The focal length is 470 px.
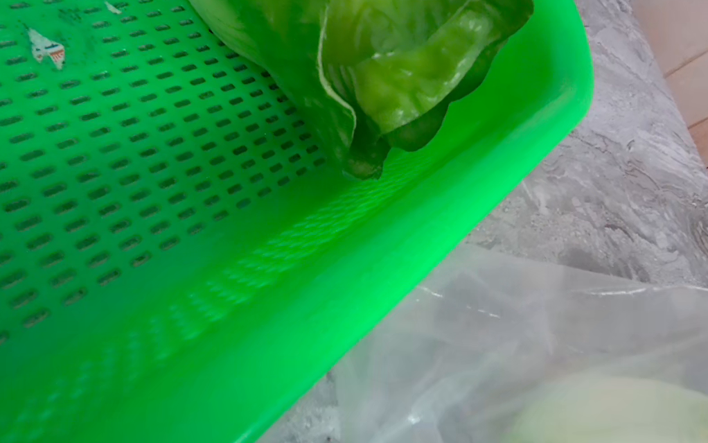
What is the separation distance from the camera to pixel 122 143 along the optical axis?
176mm

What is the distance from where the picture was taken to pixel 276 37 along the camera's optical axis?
0.543 ft

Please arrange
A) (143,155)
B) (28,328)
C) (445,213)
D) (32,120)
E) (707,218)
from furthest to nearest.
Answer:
(707,218), (143,155), (32,120), (28,328), (445,213)

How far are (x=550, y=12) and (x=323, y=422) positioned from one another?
0.642 ft

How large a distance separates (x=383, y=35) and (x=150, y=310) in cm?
11.6

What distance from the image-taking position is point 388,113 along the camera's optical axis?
17.1 centimetres

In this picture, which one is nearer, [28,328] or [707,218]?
[28,328]

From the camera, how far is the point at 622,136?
0.437 meters

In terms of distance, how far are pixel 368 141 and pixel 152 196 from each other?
84 millimetres

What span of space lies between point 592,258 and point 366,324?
29.4cm

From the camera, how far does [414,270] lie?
0.107m

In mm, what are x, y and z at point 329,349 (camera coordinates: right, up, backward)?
(-5, -23, -89)

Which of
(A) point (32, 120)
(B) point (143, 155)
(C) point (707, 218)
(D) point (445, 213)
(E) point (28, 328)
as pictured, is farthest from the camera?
(C) point (707, 218)

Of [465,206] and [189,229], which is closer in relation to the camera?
[465,206]

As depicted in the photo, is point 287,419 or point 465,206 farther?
point 287,419

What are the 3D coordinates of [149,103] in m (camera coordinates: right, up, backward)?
(-0.082, 0.044, -0.187)

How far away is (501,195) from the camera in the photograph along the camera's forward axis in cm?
14.0

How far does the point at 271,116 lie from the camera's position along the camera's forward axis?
0.217 metres

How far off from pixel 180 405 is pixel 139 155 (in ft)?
0.420

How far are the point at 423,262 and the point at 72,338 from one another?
114 mm

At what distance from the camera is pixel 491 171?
13.9 centimetres

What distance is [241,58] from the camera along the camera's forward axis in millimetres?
219

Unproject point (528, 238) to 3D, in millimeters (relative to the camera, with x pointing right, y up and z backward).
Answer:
(114, -11, -302)
